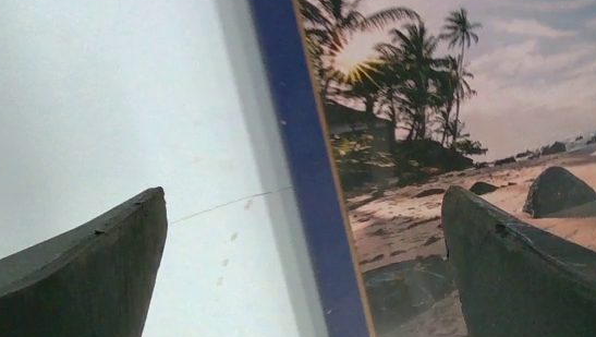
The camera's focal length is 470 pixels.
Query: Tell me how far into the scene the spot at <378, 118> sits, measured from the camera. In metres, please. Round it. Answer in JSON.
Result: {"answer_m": 0.26}
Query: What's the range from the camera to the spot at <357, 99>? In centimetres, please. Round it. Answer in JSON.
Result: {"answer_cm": 26}
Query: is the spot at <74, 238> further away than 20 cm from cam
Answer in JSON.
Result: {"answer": false}
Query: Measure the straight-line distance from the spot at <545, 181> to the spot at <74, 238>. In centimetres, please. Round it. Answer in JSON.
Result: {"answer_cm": 27}
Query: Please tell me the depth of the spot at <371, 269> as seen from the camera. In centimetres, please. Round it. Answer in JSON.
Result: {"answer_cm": 27}
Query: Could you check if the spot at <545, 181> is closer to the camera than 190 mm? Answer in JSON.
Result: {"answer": false}
